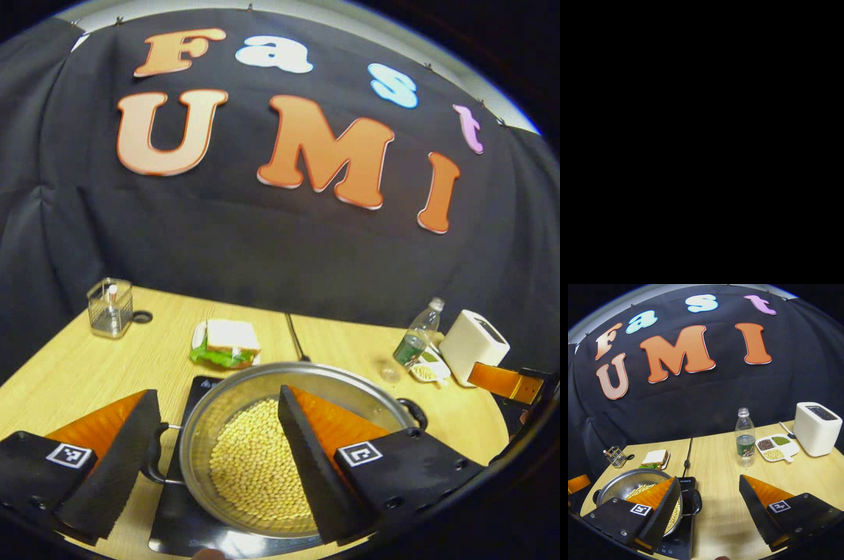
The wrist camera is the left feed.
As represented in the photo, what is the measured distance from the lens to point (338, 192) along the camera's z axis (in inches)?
25.22

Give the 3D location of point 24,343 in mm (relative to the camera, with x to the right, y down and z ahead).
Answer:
(-713, 217, 409)

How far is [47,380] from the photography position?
23.1cm

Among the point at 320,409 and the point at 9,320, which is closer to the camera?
the point at 320,409

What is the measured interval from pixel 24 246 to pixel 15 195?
17.6cm

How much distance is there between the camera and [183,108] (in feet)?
1.549

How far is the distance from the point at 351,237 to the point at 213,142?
18.66 inches

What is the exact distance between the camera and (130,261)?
26.26 inches

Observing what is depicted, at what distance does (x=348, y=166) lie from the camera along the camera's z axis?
1.998 ft

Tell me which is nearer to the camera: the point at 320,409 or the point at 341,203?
the point at 320,409

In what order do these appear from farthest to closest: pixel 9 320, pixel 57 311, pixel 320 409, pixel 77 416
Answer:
pixel 57 311 → pixel 9 320 → pixel 77 416 → pixel 320 409

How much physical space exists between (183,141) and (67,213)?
1.429ft

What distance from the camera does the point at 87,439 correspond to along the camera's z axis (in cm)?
5.8

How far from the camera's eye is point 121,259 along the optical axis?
2.160 feet

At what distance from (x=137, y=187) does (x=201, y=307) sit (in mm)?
425

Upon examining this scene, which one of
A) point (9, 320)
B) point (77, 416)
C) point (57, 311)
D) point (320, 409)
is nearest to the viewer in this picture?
point (320, 409)

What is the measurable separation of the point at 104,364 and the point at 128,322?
133mm

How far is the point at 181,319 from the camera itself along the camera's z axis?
0.553 meters

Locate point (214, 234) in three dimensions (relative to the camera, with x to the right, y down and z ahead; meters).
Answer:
(-0.176, -0.144, 0.660)

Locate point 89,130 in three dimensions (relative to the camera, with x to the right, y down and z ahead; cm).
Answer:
(-50.6, -51.9, 43.7)

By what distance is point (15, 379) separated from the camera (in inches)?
7.46

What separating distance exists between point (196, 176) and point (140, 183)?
0.162 meters

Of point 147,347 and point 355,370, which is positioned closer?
point 147,347
